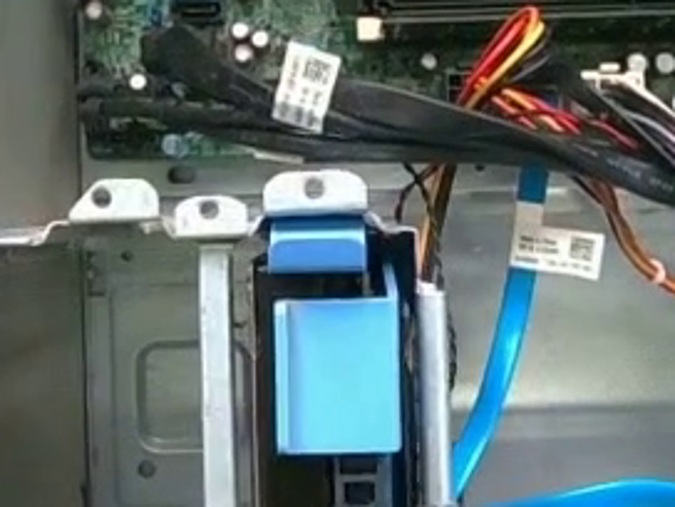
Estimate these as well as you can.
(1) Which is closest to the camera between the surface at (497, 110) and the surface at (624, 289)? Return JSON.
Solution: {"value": "surface at (497, 110)"}
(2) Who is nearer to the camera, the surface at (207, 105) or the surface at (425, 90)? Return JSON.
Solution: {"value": "surface at (207, 105)"}
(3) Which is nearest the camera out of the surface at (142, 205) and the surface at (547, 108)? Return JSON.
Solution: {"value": "surface at (142, 205)"}
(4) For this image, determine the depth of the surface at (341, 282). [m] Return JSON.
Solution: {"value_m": 0.170}
